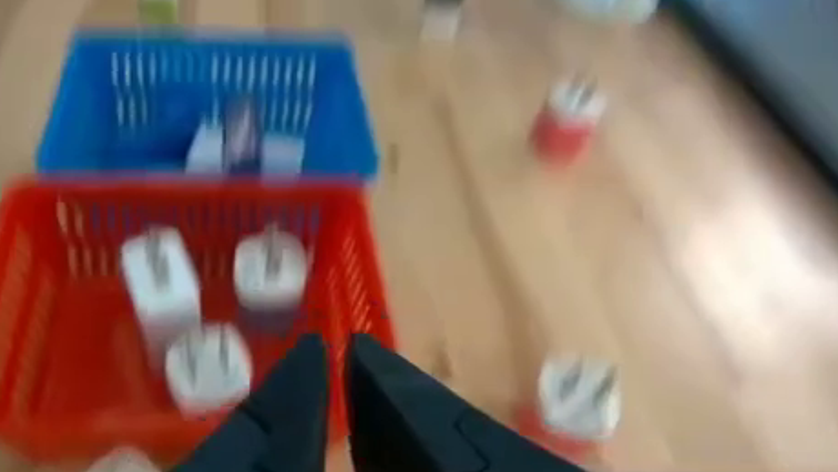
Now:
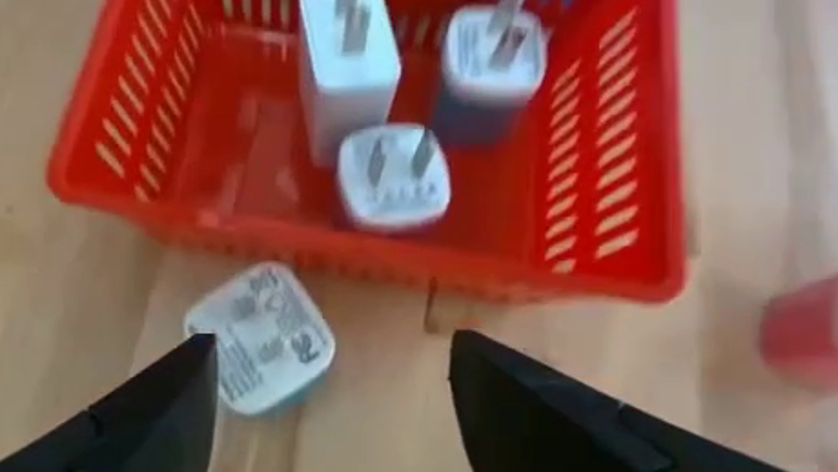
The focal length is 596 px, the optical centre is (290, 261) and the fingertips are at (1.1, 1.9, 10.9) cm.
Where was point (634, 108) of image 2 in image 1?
[363, 291]
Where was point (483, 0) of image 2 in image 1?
[256, 234]
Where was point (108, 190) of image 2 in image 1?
out of view
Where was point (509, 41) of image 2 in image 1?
[272, 261]
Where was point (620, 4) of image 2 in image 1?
[344, 225]
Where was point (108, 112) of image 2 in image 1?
out of view
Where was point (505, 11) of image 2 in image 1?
[267, 241]
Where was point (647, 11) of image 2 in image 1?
[357, 228]
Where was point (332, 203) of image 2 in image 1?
[165, 394]
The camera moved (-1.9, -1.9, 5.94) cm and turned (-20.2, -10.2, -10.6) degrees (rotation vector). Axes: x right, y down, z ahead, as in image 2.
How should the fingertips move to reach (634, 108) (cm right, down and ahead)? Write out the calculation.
Same point in image 1: (363, 291)
Lens distortion: small
With the camera's turn undone = (363, 291) rotated by (20.2, 10.2, 10.6) degrees = (494, 98)
Shift in x = 494 - 634 = -140 px
Pixels from centre = 494 - 290 = 204 px
Depth = (focal length · move right - pixels from centre · move ahead) / shift = (596 · (-1.9) - 204 · 5.94) / (-140) = (-1132.4 - 1211.76) / (-140) = -2344.16 / (-140) = 16.7 cm
Right of the camera ≈ 9.8 cm
Down from the camera ≈ -4.3 cm
From the fingertips = (right, down, depth) - fingertips = (9.8, -4.3, 16.7) - (1.1, 1.9, 10.9) = (8.7, -6.2, 5.8) cm
Between the fingers? no
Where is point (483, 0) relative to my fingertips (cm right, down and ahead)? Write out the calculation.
Same point in image 1: (256, 234)
Lens distortion: small
With the camera's turn undone = (256, 234) rotated by (20.2, 10.2, 10.6) degrees = (392, 14)
Shift in x = 392 - 483 = -91 px
Pixels from centre = 392 - 290 = 102 px
Depth = (focal length · move right - pixels from centre · move ahead) / shift = (596 · (-1.9) - 102 · 5.94) / (-91) = (-1132.4 - 605.88) / (-91) = -1738.28 / (-91) = 19.1 cm
Right of the camera = (x - centre x) · depth / focal length = (483 - 290) · 19.1 / 596 = 6.2 cm
Down from the camera = (y - centre y) · depth / focal length = (0 - 261) · 19.1 / 596 = -8.4 cm
From the fingertips = (right, down, depth) - fingertips = (6.2, -8.4, 19.1) - (1.1, 1.9, 10.9) = (5.1, -10.3, 8.2) cm
Between the fingers? no
